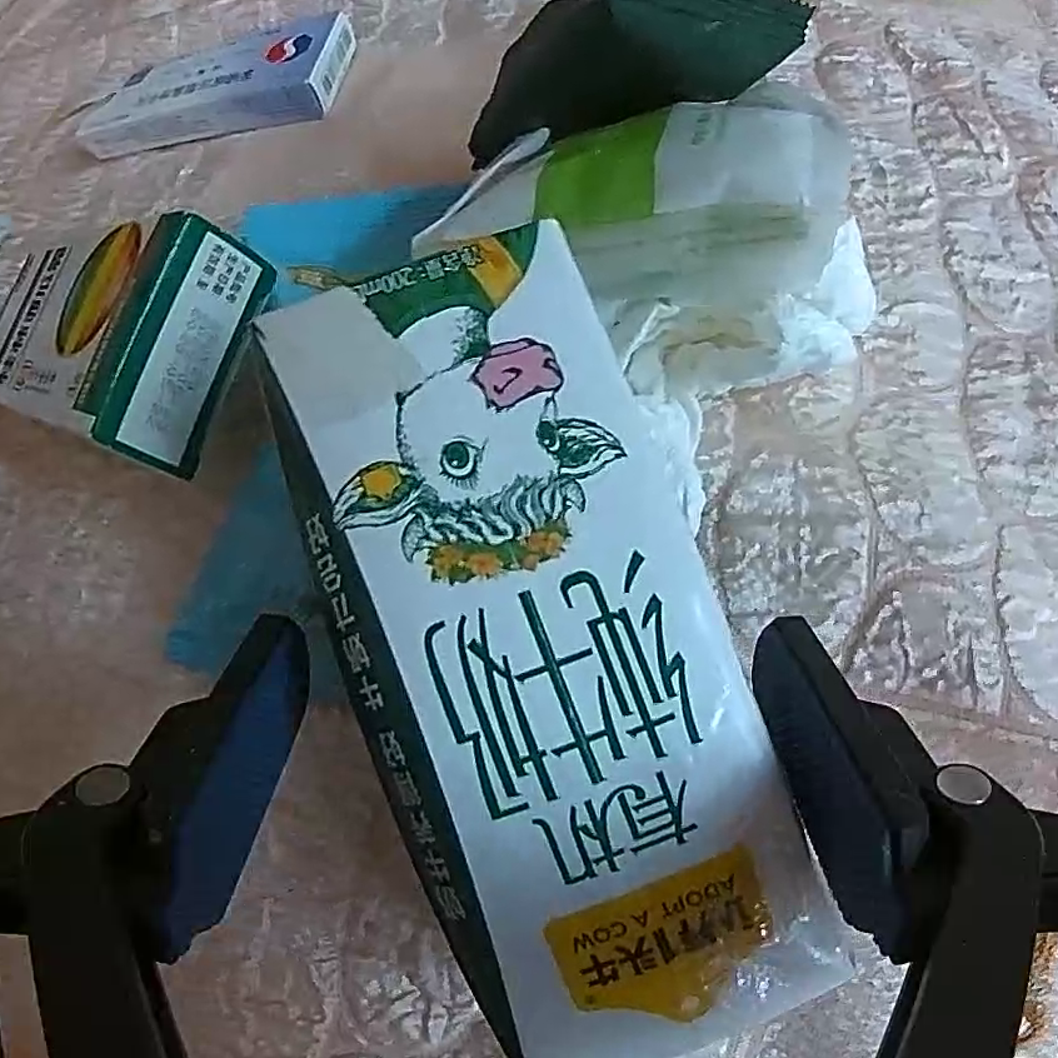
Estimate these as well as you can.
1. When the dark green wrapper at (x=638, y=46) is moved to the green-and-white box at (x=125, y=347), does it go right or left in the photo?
left
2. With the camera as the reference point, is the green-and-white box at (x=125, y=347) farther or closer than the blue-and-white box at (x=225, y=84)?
closer
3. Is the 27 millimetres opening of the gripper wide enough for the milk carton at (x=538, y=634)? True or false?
false
